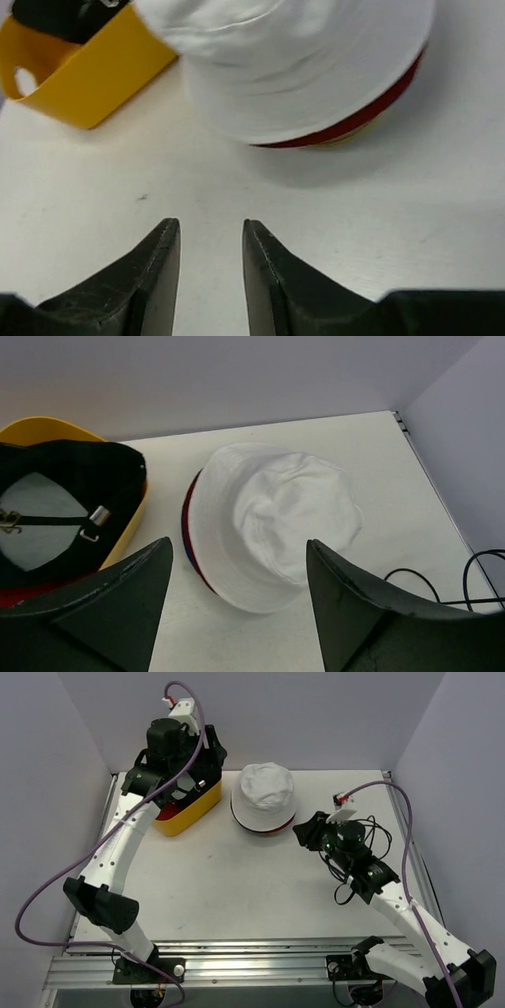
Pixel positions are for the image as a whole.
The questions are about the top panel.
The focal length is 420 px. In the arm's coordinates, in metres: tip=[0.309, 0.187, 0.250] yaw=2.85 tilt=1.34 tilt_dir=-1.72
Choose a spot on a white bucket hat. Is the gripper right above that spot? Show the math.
White bucket hat: pixel (288, 21)
Spot straight below the gripper: (360, 302)
Error right in the image ≈ 0.019 m, ignoring height (the point only appears left of the landing spot because of the viewpoint)
Error up in the image ≈ 0.136 m
Image right, in the arm's axes = (cos(yaw), sin(yaw)) = (cos(2.85), sin(2.85)) = (-0.958, 0.287)
Image up, in the arm's axes = (-sin(yaw), cos(yaw)) = (-0.287, -0.958)
Move = error right · image right + error up · image up = 0.019 · (-0.958, 0.287) + 0.136 · (-0.287, -0.958) = (-0.057, -0.125) m
New position = tip + move = (0.309, 0.187) + (-0.057, -0.125) = (0.252, 0.062) m
Length of the move = √((-0.057)² + (-0.125)²) = 0.137 m
Lined up (within 0.02 m)? 0.137 ≥ 0.02, so no
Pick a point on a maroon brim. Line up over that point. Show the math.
Maroon brim: pixel (373, 112)
Spot straight below the gripper: (360, 302)
Error right in the image ≈ 0.044 m
Error up in the image ≈ 0.130 m
Image right, in the arm's axes = (cos(yaw), sin(yaw)) = (cos(2.85), sin(2.85)) = (-0.958, 0.287)
Image up, in the arm's axes = (-sin(yaw), cos(yaw)) = (-0.287, -0.958)
Move = error right · image right + error up · image up = 0.044 · (-0.958, 0.287) + 0.130 · (-0.287, -0.958) = (-0.079, -0.112) m
New position = tip + move = (0.309, 0.187) + (-0.079, -0.112) = (0.230, 0.075) m
Length of the move = √((-0.079)² + (-0.112)²) = 0.137 m
Lined up to begin with (within 0.02 m)? 0.137 ≥ 0.02, so no
